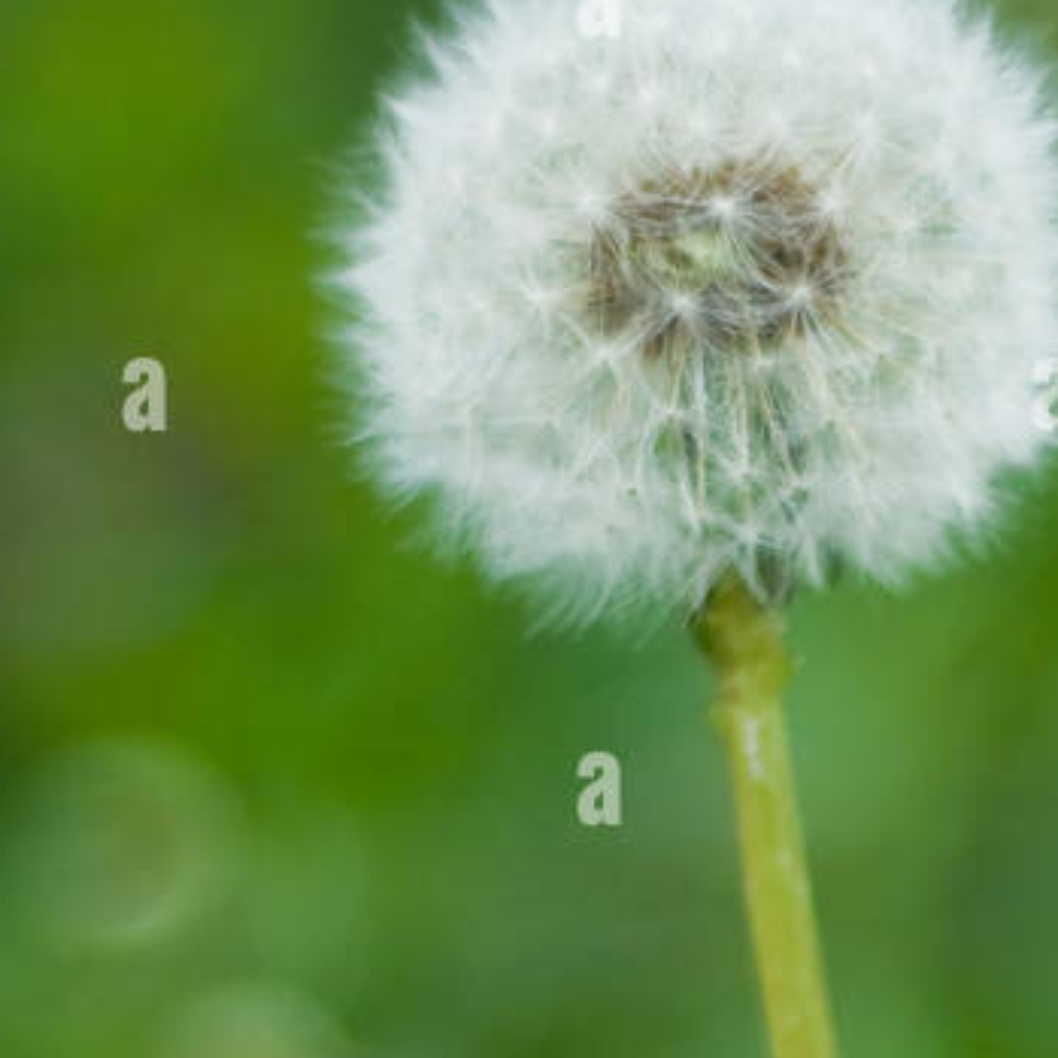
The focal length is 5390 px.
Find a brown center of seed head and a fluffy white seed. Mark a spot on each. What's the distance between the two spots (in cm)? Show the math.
Brown center of seed head: pixel (713, 259), depth ≈ 32.0 cm
Fluffy white seed: pixel (710, 268), depth ≈ 32.1 cm
Offset across the image ≈ 0.1 cm
Depth offset = 32.1 - 32.0 = 0.1 cm
Straight-line distance = √(offset across the image² + depth offset²) = √(0.1² + 0.1²) = 0.1 cm
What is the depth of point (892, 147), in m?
0.329
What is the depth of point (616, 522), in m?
0.323
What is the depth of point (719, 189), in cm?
32.2
